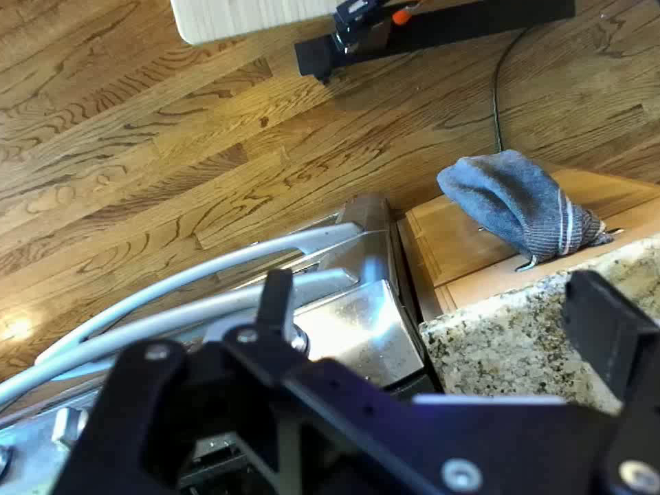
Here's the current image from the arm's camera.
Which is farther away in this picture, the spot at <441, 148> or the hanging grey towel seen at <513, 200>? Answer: spot at <441, 148>
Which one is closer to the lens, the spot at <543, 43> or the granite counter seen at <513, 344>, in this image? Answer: granite counter seen at <513, 344>
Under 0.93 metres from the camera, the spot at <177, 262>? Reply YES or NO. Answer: NO.
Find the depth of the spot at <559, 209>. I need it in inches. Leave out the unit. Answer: 24.1
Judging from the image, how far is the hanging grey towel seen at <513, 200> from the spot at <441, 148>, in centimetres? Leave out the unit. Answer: 66.8
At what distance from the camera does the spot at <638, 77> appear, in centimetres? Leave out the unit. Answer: 122.2
